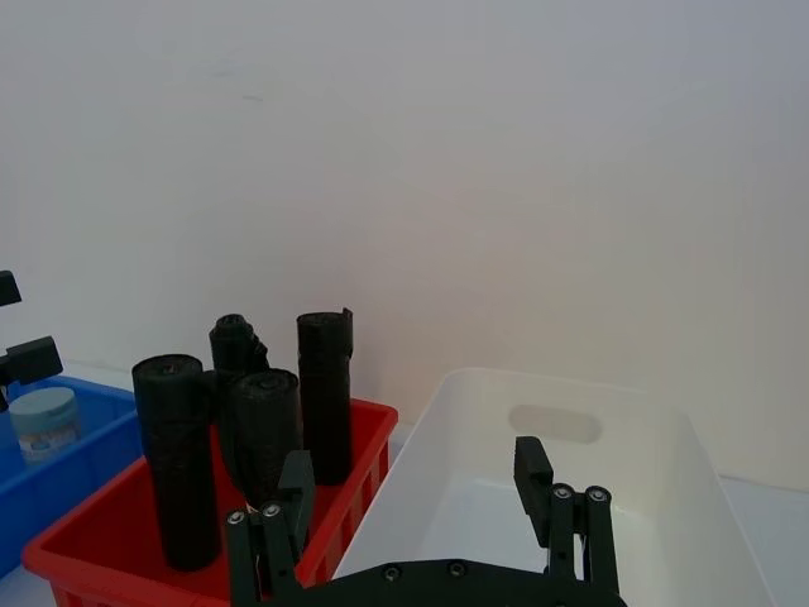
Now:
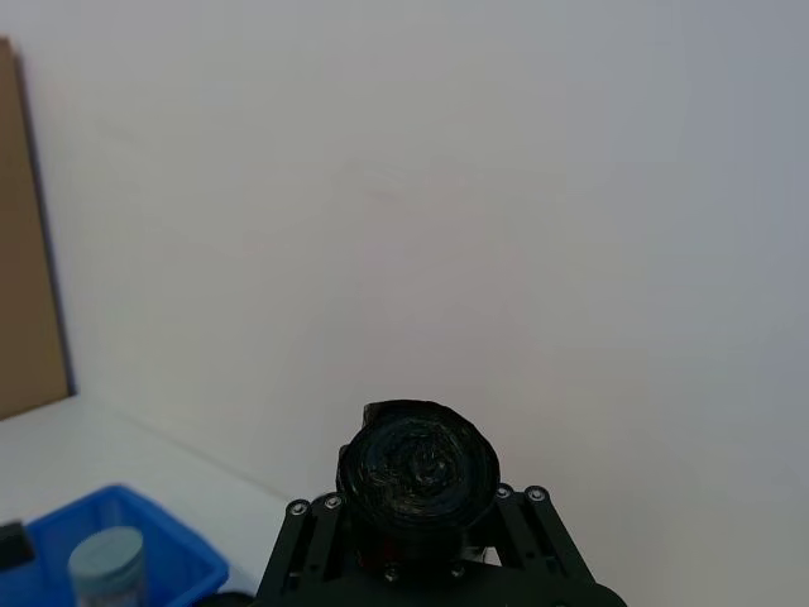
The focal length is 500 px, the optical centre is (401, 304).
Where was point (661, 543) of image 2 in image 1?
[472, 329]
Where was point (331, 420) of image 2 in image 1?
[225, 299]
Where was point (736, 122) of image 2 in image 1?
[477, 24]
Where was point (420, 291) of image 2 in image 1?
[285, 174]
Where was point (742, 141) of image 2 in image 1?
[482, 36]
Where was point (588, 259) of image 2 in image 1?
[401, 130]
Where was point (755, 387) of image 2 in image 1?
[510, 203]
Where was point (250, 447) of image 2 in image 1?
[153, 344]
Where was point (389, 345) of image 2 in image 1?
[266, 224]
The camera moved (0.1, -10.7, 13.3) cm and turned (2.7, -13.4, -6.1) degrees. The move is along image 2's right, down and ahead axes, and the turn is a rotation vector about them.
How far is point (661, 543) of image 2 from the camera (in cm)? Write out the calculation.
Match in image 1: (472, 329)
Lens distortion: small
Corrected for the turn = (472, 329) rotated by (-2.7, 13.4, 6.1) degrees = (593, 370)
Shift in y = 370 - 543 = -173 px
Pixels from centre = 370 - 304 = 66 px
Depth = (focal length * move down - pixels from centre * move ahead) / shift = (500 * (-10.7) - 66 * 13.3) / (-173) = (-5350 - 877.8) / (-173) = -6227.8 / (-173) = 36.0 cm
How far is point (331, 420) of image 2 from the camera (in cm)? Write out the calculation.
Match in image 1: (225, 299)
Lens distortion: small
Corrected for the turn = (225, 299) rotated by (-2.7, 13.4, 6.1) degrees = (349, 311)
Shift in y = 311 - 420 = -109 px
Pixels from centre = 311 - 304 = 7 px
Depth = (focal length * move down - pixels from centre * move ahead) / shift = (500 * (-10.7) - 7 * 13.3) / (-109) = (-5350 - 93.1) / (-109) = -5443.1 / (-109) = 49.9 cm
